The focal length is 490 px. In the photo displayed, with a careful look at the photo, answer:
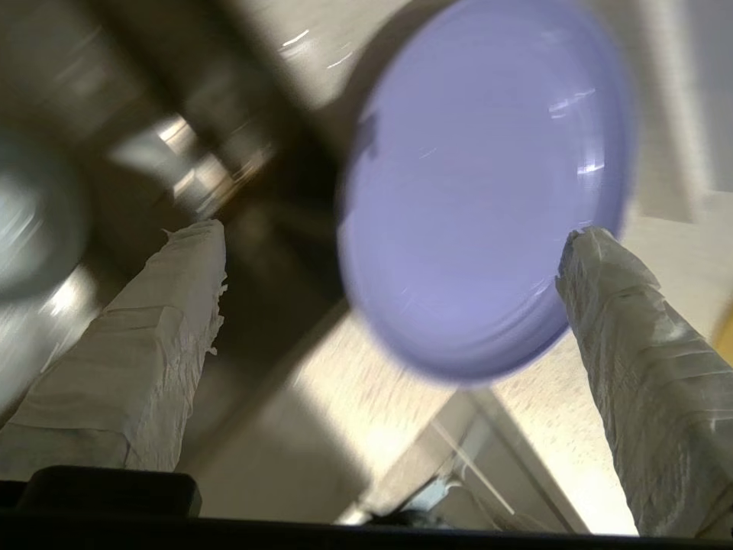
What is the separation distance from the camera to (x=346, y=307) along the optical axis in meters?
0.26

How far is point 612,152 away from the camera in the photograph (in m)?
0.29

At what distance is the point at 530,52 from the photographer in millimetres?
257

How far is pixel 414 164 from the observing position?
252 millimetres

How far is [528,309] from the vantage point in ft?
0.98

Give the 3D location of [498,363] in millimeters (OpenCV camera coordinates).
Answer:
(76, 52, 288)

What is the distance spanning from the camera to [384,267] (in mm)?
252

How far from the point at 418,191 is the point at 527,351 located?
4.61 inches

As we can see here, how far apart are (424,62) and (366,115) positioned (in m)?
0.04

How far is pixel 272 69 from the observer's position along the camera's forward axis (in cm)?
21.9

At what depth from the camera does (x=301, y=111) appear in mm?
227

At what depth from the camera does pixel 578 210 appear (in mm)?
299

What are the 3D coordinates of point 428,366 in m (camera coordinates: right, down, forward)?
(0.033, 0.049, 0.265)

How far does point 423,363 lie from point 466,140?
120 millimetres

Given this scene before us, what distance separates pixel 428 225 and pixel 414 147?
0.137ft

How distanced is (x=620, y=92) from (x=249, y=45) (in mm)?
200

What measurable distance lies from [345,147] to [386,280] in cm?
7.0

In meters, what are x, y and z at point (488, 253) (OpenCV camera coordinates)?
(0.069, -0.012, 0.285)
